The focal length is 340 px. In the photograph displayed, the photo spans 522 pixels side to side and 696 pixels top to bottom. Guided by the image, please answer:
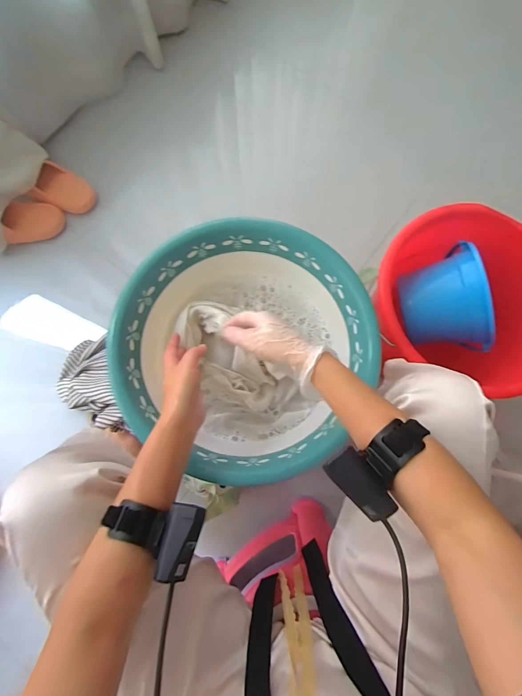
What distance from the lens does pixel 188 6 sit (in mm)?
1020

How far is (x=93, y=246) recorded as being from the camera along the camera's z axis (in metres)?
1.226

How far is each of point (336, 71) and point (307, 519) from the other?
198.0 centimetres

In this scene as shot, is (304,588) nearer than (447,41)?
Yes

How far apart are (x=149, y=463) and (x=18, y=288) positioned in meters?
0.935

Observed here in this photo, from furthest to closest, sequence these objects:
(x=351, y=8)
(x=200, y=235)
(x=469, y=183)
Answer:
1. (x=469, y=183)
2. (x=351, y=8)
3. (x=200, y=235)

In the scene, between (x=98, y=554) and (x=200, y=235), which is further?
(x=200, y=235)

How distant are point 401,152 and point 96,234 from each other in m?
1.646

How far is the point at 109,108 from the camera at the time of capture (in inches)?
41.76

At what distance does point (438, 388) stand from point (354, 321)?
0.163 m

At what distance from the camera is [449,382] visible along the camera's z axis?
377mm

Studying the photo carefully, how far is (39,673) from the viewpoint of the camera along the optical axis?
275mm

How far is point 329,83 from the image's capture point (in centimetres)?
170.3

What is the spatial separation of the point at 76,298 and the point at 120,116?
2.077 feet

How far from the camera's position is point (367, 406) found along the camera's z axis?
1.142ft

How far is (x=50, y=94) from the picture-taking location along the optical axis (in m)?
0.895

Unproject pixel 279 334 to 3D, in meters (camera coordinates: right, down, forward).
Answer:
(0.021, -0.015, 0.387)

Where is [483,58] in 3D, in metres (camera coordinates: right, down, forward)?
(0.946, -1.231, 1.452)

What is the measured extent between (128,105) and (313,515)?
1.316 m

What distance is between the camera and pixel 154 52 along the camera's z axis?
977 mm

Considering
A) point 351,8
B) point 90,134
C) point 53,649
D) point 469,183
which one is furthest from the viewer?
point 469,183

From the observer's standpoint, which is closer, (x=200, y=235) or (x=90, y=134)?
(x=200, y=235)

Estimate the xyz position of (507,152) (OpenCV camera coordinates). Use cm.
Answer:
(113.6, -90.2, 157.5)
